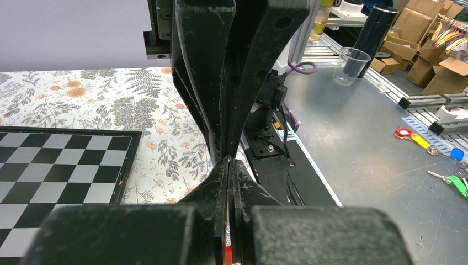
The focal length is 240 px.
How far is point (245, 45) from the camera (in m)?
0.11
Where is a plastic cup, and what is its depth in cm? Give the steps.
Location: (353, 59)
Endpoints: (346, 85), (356, 49)
Apparent span = √((356 - 346)² + (85 - 49)²) = 37 px
Physical span ≈ 11.1 cm
Depth = focal length · physical span / apparent span = 240 · 11.1 / 37 = 72.0 cm
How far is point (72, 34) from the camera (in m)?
0.60
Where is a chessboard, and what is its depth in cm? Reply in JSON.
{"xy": [65, 167], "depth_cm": 38.3}
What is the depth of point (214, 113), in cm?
13.5
